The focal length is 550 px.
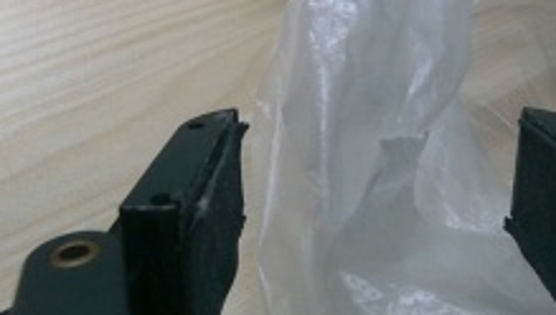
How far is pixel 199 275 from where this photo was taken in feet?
0.26

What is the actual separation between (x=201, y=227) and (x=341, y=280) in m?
0.10

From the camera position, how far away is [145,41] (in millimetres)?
236

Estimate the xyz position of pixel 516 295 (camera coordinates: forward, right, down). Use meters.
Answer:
(0.174, 0.077, 0.044)

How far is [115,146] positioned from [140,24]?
0.217 feet

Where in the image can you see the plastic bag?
(387, 97)

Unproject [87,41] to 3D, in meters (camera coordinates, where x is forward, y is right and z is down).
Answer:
(0.232, -0.077, -0.048)

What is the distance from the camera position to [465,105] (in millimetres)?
233

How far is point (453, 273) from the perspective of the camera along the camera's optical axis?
0.18 metres

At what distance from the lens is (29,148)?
198 millimetres

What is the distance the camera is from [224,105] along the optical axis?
0.722 ft

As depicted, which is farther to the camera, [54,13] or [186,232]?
[54,13]

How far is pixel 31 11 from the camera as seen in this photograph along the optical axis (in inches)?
9.39

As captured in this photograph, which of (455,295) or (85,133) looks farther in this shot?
(85,133)

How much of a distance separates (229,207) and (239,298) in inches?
3.45

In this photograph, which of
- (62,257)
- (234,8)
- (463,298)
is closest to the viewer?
(62,257)

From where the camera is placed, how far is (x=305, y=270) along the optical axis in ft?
0.56

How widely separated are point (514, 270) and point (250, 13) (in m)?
0.16
